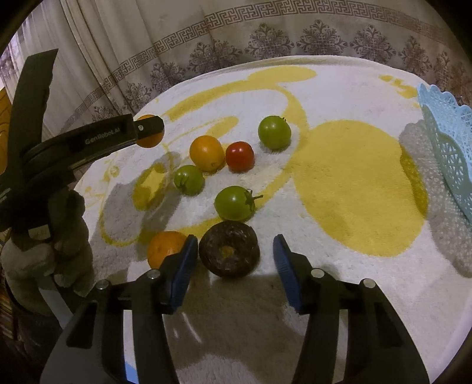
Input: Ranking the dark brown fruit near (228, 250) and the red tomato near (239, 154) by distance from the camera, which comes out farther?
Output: I think the red tomato.
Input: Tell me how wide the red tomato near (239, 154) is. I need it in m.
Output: Close to 0.028 m.
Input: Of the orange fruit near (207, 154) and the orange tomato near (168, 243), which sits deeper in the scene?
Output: The orange fruit is more distant.
